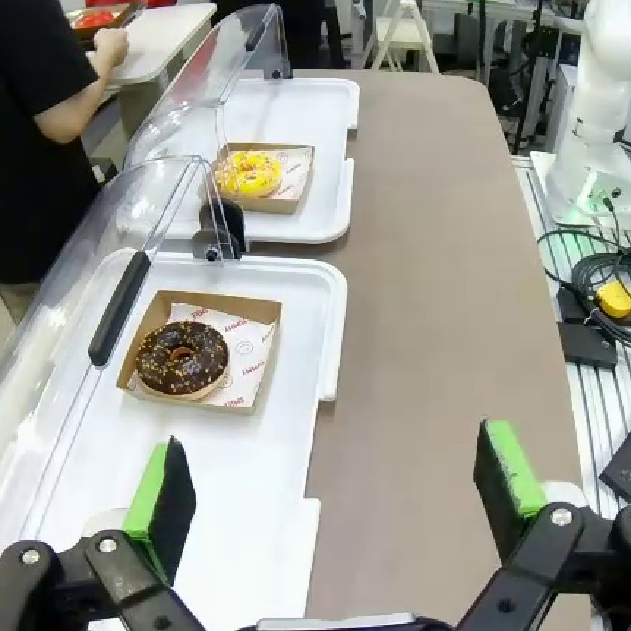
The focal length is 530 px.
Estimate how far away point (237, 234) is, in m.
0.596
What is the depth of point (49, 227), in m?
0.726
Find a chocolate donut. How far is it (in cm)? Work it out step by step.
Position in the image: (183, 359)
Edge pixels: (139, 352), (227, 366)
Size in pixels = sqrt((227 - 139)^2 + (366 - 352)^2) = 89 px
True size ≈ 9.0 cm
Distance from the camera = focal length * true size / size in pixels = 530 * 9.0 / 89 = 53.6 cm
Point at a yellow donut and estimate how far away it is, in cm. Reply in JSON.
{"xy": [251, 173], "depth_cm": 71.6}
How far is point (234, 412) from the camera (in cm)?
47.7
